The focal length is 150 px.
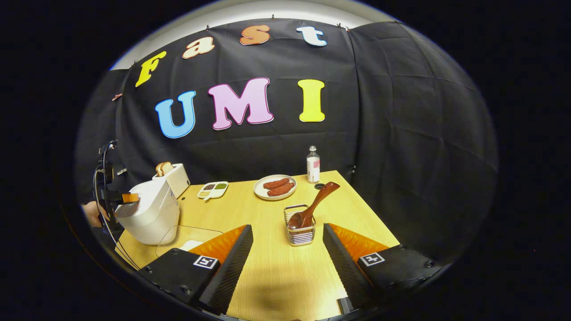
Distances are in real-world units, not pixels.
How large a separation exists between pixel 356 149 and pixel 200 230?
115.0 centimetres

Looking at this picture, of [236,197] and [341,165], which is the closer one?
[236,197]

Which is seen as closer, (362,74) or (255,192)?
(255,192)

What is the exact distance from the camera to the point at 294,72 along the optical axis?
753 mm

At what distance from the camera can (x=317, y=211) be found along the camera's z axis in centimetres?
50.1

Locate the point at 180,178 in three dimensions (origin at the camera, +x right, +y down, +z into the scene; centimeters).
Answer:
(-61.5, 9.5, 67.4)

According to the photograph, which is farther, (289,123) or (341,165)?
(341,165)

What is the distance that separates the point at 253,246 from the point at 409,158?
90.6cm

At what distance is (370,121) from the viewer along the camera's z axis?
34.13 inches

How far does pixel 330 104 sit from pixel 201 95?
33.06 inches

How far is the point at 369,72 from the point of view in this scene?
2.341ft

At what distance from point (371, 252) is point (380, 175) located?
3.216 feet

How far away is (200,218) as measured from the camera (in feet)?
1.593

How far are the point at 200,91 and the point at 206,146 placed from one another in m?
0.403

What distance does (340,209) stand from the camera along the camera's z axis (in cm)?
49.2

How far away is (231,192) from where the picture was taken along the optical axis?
26.97 inches

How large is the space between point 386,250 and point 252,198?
2.030 feet

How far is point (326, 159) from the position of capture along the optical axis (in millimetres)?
1003

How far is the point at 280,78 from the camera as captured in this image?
2.461 ft

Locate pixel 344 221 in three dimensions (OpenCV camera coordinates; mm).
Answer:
(197, 221, 424)

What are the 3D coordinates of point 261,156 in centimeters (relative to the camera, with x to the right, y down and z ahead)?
(-15.6, -5.3, 88.5)
